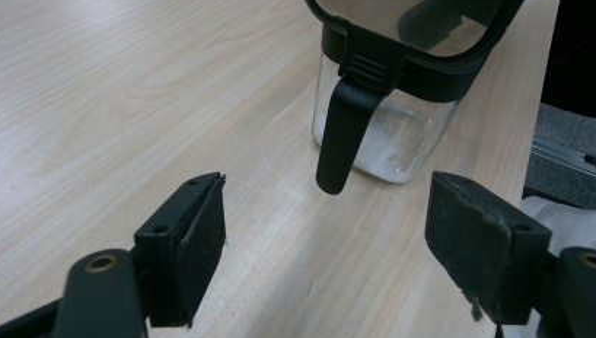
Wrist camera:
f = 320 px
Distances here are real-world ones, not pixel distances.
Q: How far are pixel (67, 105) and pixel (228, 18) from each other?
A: ~16.2 centimeters
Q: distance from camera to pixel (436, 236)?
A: That's 9.3 centimeters.
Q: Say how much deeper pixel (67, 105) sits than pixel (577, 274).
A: Just about 16.1 centimeters.
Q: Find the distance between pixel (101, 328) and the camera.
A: I'd say 5.0 centimeters.
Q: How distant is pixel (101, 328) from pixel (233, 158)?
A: That's roughly 15.2 centimeters.
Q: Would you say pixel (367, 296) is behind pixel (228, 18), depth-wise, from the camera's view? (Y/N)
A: N.
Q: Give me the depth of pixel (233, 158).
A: 19.8 centimeters.
